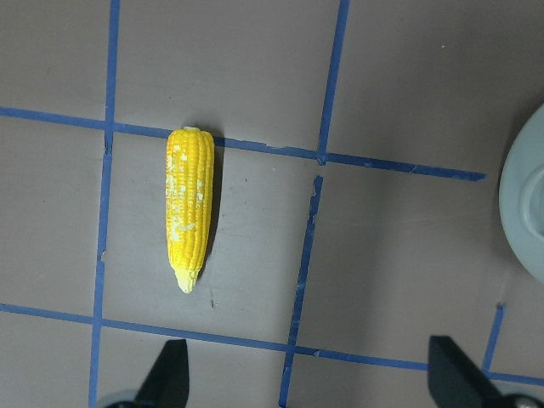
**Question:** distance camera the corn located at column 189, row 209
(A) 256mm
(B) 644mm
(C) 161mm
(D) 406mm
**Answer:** (D) 406mm

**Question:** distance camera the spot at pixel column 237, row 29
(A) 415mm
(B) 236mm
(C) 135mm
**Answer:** (A) 415mm

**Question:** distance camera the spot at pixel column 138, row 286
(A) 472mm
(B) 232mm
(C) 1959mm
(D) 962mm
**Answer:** (A) 472mm

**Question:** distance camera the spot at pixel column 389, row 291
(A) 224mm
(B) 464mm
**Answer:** (B) 464mm

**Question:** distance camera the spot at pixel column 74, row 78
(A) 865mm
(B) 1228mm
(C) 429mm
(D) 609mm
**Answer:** (C) 429mm

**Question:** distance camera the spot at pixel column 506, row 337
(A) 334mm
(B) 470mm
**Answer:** (B) 470mm

